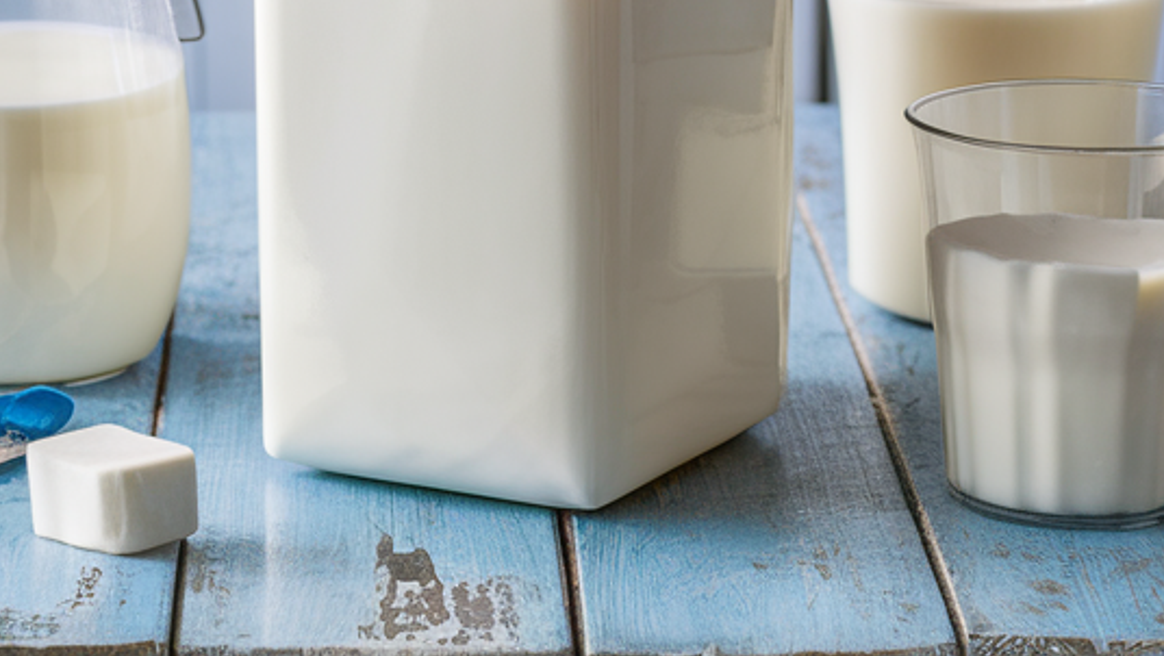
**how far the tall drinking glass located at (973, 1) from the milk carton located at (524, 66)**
7.3 inches

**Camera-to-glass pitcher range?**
42.0 inches

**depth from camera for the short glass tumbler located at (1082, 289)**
38.0 inches

